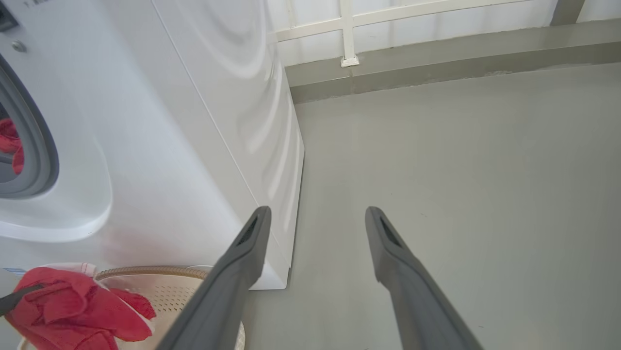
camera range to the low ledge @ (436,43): 105.6 centimeters
